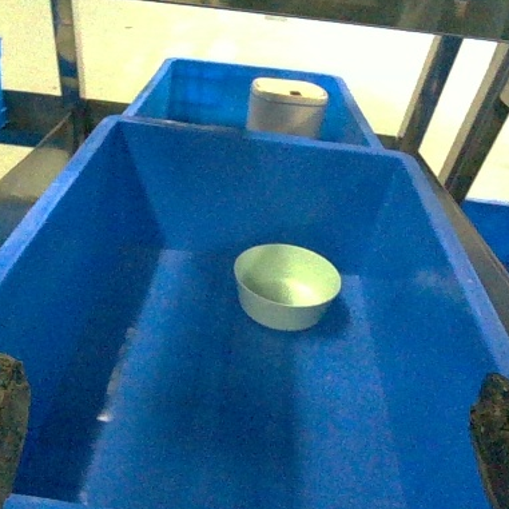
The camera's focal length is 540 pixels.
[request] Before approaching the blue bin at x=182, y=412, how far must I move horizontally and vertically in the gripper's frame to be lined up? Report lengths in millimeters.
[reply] Move 36mm to the left and 299mm down.
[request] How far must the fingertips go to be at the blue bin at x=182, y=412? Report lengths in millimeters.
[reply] The gap is 413mm.
